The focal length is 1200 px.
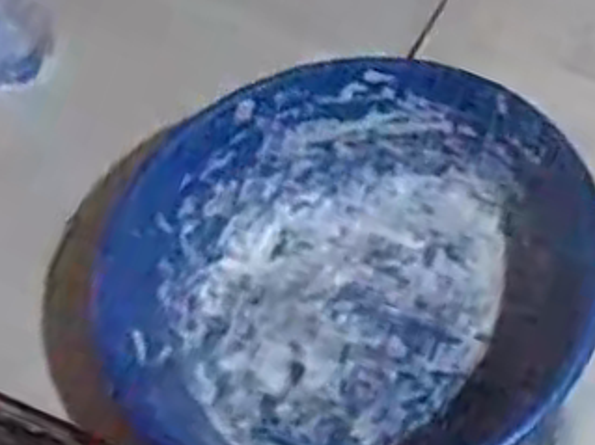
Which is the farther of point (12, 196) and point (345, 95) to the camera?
point (12, 196)

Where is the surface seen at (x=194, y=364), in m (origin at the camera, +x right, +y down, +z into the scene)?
(-0.055, 0.077, 0.678)

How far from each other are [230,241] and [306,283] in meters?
0.05

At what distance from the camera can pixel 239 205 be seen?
2.352 feet

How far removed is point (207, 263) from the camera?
0.71m

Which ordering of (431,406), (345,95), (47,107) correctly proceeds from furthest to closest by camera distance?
(47,107)
(345,95)
(431,406)

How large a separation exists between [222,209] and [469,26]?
0.21m

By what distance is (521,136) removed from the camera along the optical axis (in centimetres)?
67.7

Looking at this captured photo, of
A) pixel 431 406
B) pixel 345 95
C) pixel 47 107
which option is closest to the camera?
pixel 431 406

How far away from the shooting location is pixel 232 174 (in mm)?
708

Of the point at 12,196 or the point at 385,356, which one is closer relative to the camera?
the point at 385,356

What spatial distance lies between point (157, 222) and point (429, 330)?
0.16 m

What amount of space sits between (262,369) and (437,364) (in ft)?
0.32

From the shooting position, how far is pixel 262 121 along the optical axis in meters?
0.70

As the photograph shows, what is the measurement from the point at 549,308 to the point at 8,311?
1.482 feet

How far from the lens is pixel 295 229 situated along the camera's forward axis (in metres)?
0.72

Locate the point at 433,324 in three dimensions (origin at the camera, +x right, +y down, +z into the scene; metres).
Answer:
(0.076, 0.058, 0.670)

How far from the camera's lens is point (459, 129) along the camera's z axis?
0.70 metres

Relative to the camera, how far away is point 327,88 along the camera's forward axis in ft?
2.30

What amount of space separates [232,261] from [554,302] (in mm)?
198

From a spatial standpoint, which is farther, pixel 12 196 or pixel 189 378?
pixel 12 196

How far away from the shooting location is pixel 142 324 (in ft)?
2.20

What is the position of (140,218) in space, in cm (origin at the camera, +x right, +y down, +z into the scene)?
(-8.5, -0.2, 68.7)
